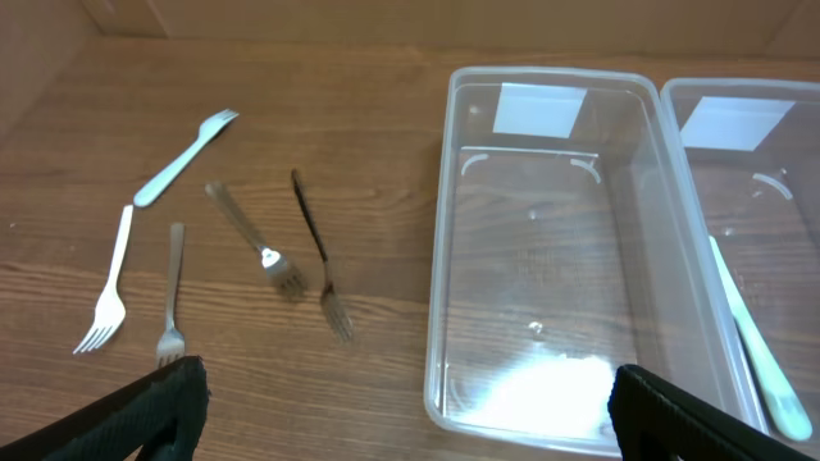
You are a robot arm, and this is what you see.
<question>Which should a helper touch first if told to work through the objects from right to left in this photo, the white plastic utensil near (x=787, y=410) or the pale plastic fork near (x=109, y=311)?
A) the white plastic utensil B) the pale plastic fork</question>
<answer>A</answer>
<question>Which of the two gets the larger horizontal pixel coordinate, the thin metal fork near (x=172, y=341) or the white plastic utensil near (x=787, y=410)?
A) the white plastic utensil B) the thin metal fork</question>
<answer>A</answer>
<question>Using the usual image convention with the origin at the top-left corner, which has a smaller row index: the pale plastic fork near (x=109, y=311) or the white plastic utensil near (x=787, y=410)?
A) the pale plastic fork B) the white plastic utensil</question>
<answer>A</answer>
